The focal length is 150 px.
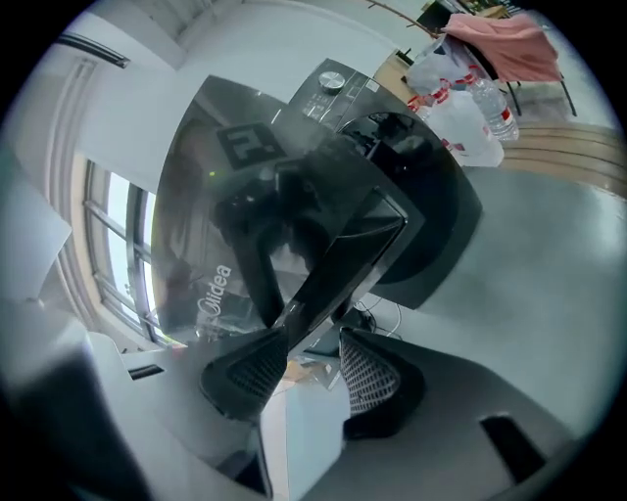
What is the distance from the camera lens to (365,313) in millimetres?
882

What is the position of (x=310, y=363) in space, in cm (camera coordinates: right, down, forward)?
(-2.9, 83.1, 95.3)

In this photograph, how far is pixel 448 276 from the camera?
1.666ft

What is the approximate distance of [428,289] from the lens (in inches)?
21.00

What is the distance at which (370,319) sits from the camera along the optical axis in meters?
0.823

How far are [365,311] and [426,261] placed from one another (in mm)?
577

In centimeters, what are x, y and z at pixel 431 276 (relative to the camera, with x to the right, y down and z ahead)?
(47.1, 9.8, 50.0)

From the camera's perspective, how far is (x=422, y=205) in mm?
496

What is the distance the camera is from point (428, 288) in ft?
1.740

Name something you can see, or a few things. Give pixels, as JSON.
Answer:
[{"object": "control panel", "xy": [334, 84]}]

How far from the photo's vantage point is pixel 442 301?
0.496 meters

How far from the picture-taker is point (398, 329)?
24.95 inches
